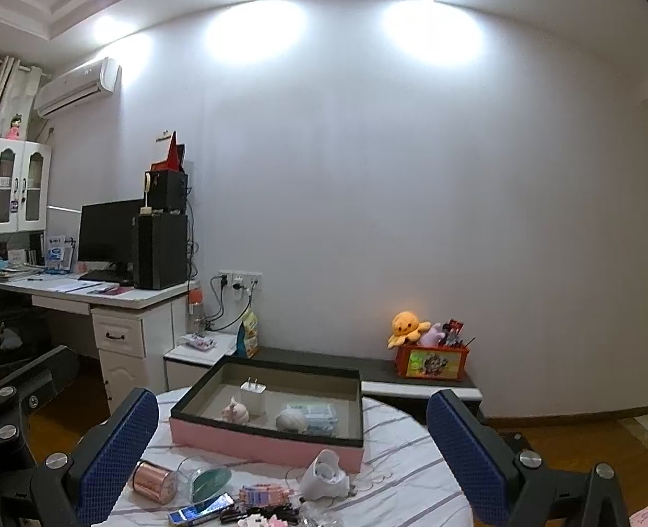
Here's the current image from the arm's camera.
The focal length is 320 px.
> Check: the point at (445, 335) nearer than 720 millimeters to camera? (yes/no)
no
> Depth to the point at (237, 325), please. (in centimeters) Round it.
164 centimeters
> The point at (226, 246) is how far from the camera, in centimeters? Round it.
163 centimeters
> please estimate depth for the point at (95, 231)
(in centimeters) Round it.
154 centimeters
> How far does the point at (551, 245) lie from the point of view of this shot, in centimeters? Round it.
147 centimeters
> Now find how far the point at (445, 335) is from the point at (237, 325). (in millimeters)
1081 millimeters
